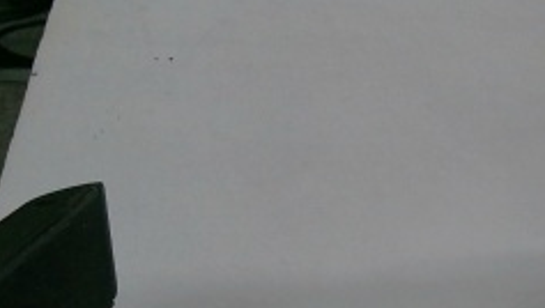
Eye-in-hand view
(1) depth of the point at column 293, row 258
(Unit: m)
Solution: about 0.193 metres
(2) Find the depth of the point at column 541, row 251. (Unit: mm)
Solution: about 207 millimetres
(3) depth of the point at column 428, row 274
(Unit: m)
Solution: about 0.194 metres
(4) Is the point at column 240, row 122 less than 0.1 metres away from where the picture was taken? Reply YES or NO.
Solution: NO
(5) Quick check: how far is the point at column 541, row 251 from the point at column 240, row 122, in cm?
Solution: about 15.1 centimetres
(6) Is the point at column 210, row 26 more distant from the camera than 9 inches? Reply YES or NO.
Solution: YES
